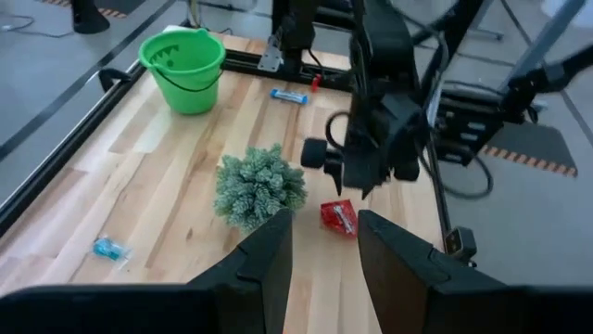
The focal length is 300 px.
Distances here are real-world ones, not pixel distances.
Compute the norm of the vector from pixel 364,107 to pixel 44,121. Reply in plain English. roughly 6.8 ft
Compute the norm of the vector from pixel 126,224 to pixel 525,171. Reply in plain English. roughly 7.4 ft
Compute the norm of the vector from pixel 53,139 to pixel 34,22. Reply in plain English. roughly 4.5 ft
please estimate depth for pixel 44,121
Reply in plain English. Around 5.7 ft.
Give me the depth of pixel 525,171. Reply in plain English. I'd say 6.3 ft.
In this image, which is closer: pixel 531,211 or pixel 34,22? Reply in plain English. Looks like pixel 531,211.
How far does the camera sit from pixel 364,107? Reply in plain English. 1.3 ft or so.
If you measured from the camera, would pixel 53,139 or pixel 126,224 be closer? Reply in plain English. The nearer one is pixel 126,224.
